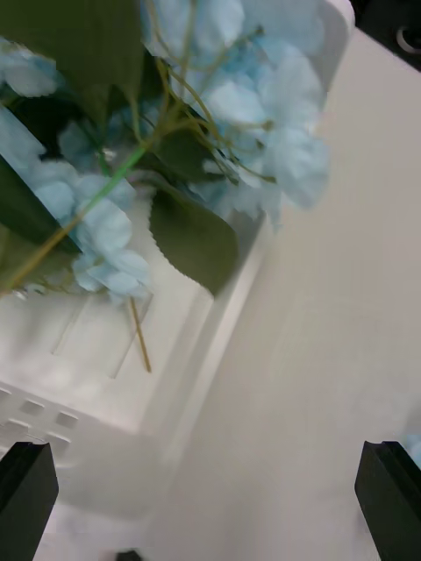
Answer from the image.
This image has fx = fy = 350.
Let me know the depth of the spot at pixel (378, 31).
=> Approximately 136.7 centimeters.
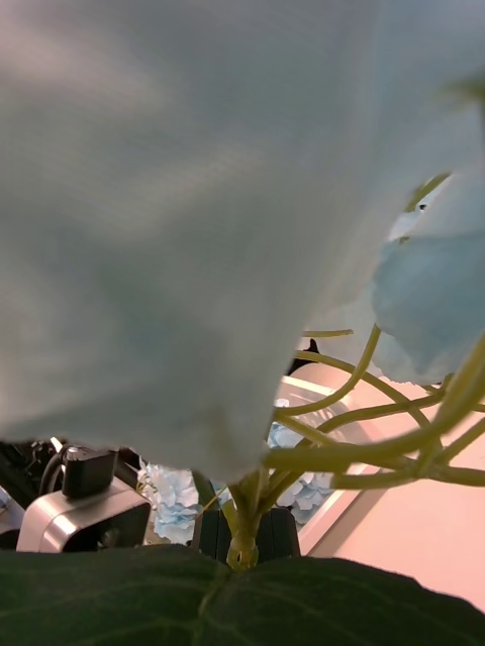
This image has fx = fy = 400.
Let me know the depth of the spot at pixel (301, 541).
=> Approximately 49.6 centimeters.
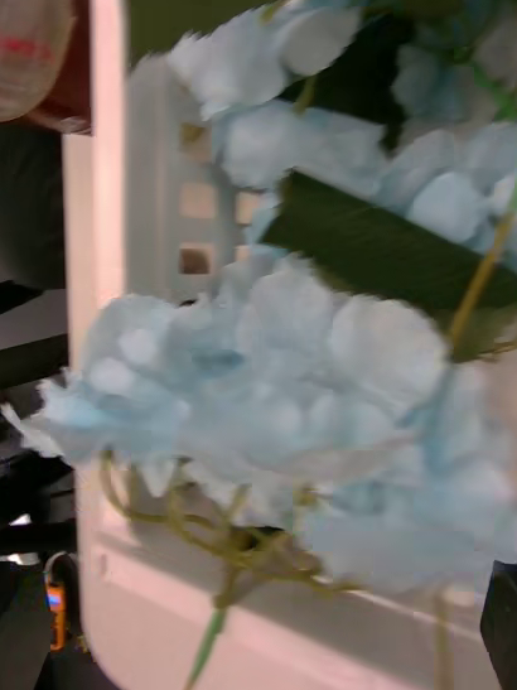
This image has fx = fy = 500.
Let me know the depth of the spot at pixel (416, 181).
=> Approximately 16.9 centimeters.
